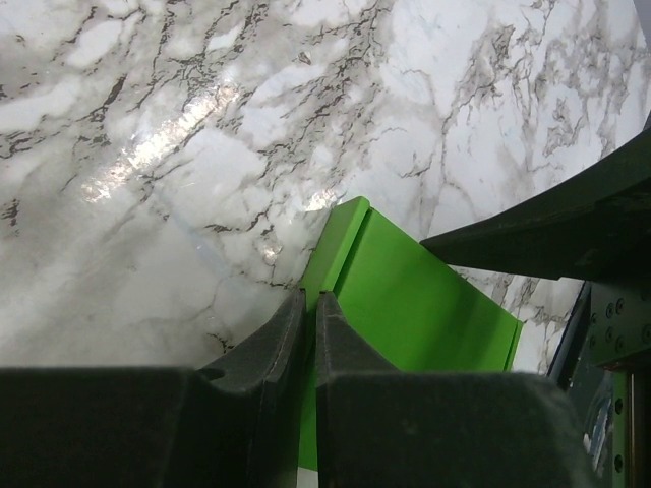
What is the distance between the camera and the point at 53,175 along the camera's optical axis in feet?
0.41

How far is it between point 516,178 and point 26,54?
283 millimetres

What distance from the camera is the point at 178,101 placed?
149 millimetres

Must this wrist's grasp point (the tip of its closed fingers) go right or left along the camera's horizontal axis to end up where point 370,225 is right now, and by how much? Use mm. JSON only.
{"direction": "right", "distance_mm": 24}

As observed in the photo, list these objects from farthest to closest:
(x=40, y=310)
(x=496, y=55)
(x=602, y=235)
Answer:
(x=496, y=55)
(x=602, y=235)
(x=40, y=310)

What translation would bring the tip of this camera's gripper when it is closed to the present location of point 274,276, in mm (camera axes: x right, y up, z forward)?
(-16, 7, 19)

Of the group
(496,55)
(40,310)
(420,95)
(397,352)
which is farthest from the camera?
(496,55)

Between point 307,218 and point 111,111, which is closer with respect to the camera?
point 111,111

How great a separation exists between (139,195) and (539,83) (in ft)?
1.05

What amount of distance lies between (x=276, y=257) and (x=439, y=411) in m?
0.14

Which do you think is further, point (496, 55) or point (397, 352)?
point (496, 55)

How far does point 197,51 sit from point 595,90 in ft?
1.30

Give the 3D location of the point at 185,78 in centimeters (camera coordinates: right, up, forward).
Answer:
(-5.5, 6.5, 15.1)

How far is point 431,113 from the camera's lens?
0.24 metres

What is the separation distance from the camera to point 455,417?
0.103ft

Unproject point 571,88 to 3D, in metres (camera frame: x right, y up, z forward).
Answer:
(0.218, 0.144, 0.354)

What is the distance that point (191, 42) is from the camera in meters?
0.15

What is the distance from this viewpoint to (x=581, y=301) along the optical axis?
33.6 cm

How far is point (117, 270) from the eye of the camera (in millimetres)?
133

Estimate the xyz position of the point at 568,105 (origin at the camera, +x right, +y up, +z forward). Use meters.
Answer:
(0.211, 0.127, 0.347)

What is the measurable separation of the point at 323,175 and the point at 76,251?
10.5 cm

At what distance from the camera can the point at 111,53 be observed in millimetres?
137

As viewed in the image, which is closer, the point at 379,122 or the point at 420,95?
the point at 379,122

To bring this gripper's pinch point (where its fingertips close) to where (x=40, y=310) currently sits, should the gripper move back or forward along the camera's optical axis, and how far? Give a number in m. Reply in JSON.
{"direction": "back", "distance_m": 0.029}

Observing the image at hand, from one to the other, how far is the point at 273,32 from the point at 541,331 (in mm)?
270

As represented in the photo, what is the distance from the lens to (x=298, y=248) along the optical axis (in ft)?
0.58

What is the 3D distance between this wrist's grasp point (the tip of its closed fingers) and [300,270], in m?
0.03
